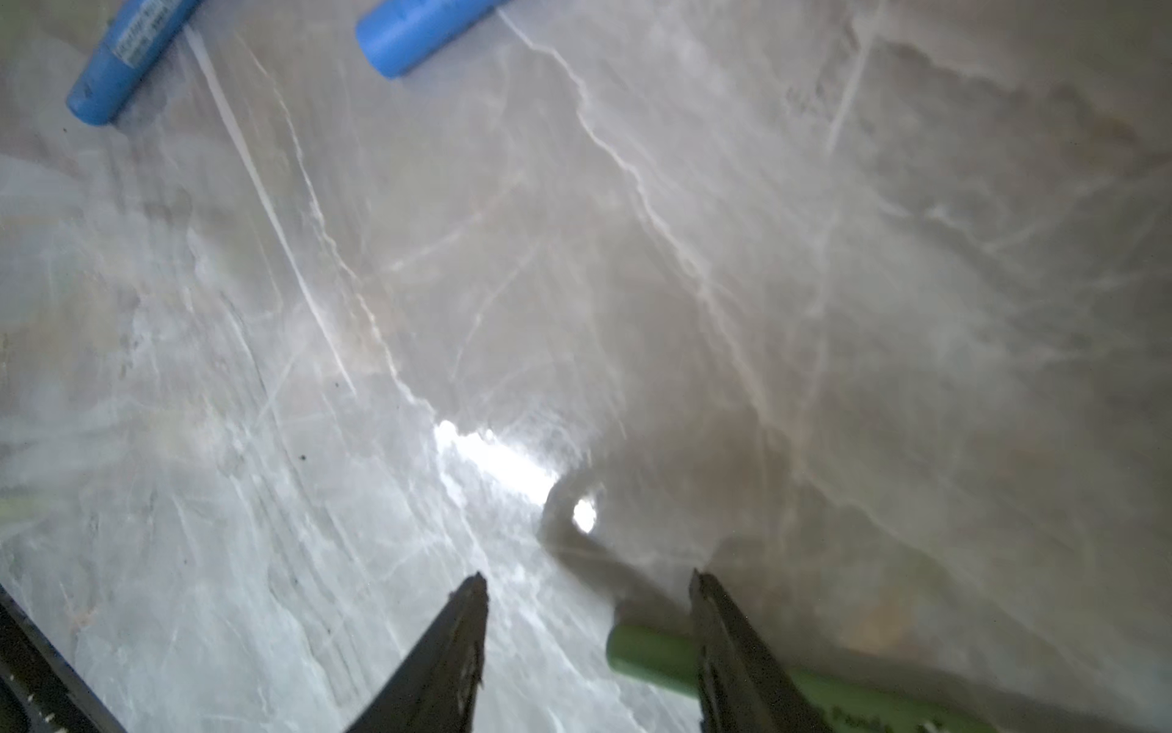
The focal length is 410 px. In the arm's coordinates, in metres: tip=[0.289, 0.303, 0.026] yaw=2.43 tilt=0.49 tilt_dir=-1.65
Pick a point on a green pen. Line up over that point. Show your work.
Green pen: at (647, 654)
Spot straight below the gripper: (598, 564)
Error right in the picture ≈ 0.014 m
Error up in the picture ≈ -0.018 m
Picture right, in the arm's axes = (cos(yaw), sin(yaw)) = (cos(2.43), sin(2.43)) = (-0.757, 0.653)
Picture up, in the arm's axes = (-sin(yaw), cos(yaw)) = (-0.653, -0.757)
Move = error right × picture right + error up × picture up = 0.014 × (-0.757, 0.653) + (-0.018) × (-0.653, -0.757) = (0.001, 0.023) m
Goal = tip + move = (0.289, 0.303) + (0.001, 0.023) = (0.290, 0.326) m
Length of the move = √(0.001² + 0.023²) = 0.023 m
Lined up before the move (within 0.02 m)? 0.023 ≥ 0.02, so no
